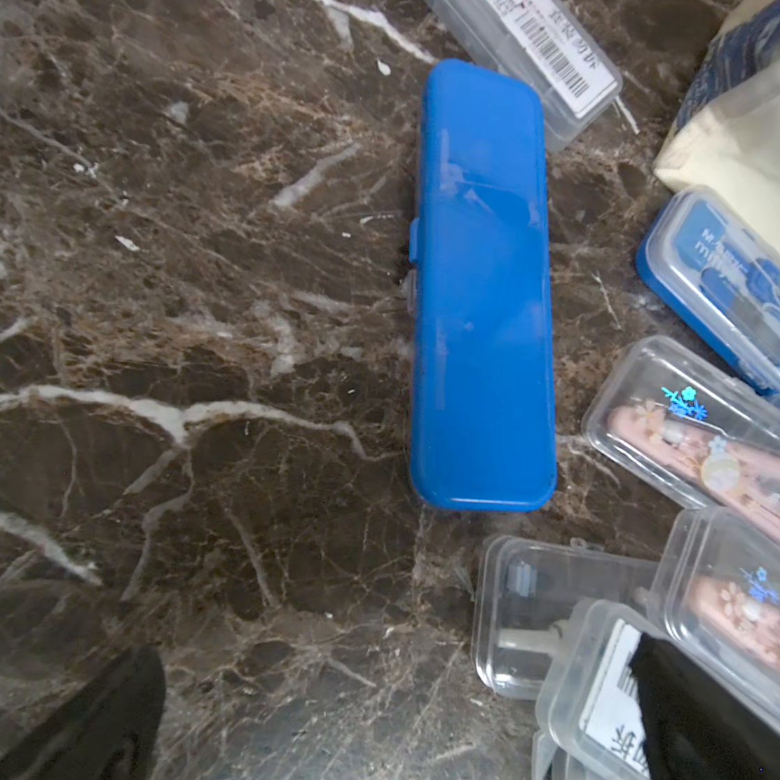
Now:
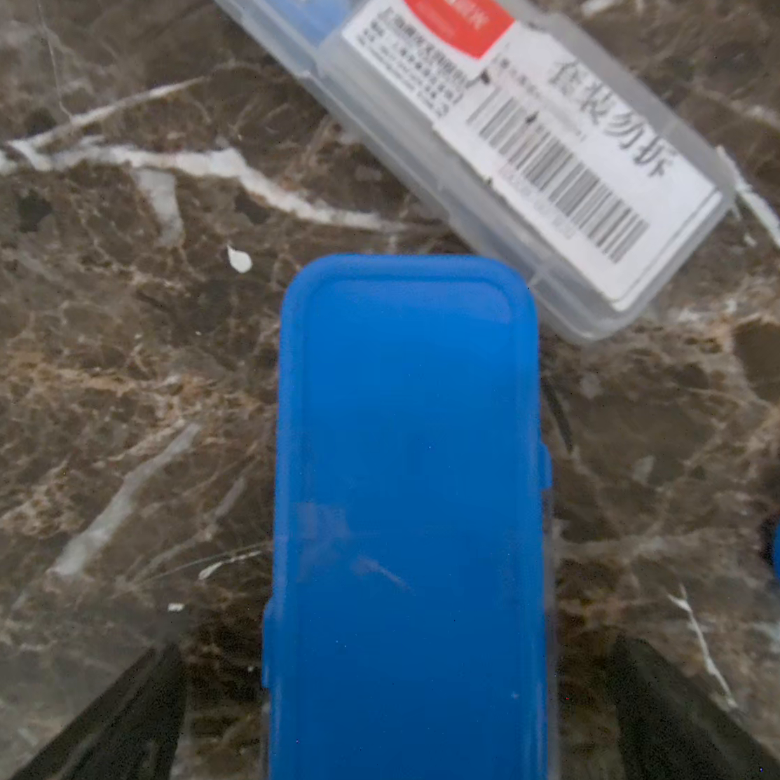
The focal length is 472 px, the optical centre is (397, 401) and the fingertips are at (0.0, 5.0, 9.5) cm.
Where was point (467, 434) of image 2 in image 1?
[518, 146]
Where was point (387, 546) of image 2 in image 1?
[481, 191]
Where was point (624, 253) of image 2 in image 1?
[579, 95]
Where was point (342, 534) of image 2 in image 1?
[460, 180]
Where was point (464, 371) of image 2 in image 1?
[516, 120]
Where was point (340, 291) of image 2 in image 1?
[458, 75]
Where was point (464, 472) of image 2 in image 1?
[517, 161]
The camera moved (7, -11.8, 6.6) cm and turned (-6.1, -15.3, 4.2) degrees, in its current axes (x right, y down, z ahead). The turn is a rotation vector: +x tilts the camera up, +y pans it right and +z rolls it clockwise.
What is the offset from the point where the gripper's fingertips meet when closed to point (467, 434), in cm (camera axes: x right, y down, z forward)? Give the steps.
In image 1: (518, 146)
Lens distortion: small, but non-square pixels can throw off triangulation
Depth: about 8.4 cm
Right of the camera = (x - centre x) * depth / focal length = (467 - 397) * 8.4 / 472 = 1.2 cm
Down from the camera = (y - centre y) * depth / focal length = (434 - 401) * 8.4 / 472 = 0.6 cm
Offset = (right, down, depth) - fingertips = (1.2, 0.6, 8.4) - (0.0, 5.0, 9.5) = (1.2, -4.4, -1.1) cm
If I closed now, would that point be between the fingertips? no
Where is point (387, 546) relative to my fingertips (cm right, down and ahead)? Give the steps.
In image 1: (481, 191)
Lens distortion: small, but non-square pixels can throw off triangulation
Depth: about 8.2 cm
Right of the camera: about -0.2 cm
Down from the camera: about 2.3 cm
Offset = (right, down, depth) - fingertips = (-0.2, 2.3, 8.2) - (0.0, 5.0, 9.5) = (-0.2, -2.7, -1.3) cm
If I closed now, would that point be between the fingertips? no
